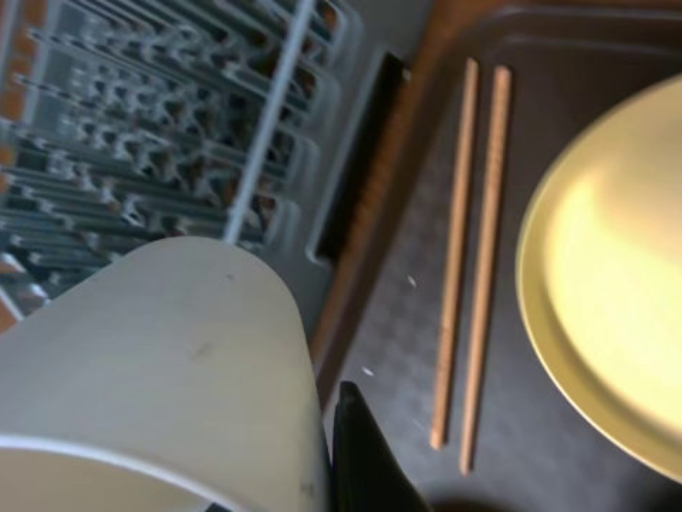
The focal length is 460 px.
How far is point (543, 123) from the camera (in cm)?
25.9
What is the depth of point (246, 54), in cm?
39.0
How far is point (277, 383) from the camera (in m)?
0.079
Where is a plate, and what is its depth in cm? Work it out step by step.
Pixel: (648, 248)
Edges: (646, 91), (646, 462)
Size in the image = 462 - 91 = 371 px
Actual size ≈ 17.3 cm
Distance from the camera = focal length * actual size / size in the image = 460 * 17.3 / 371 = 21.5 cm
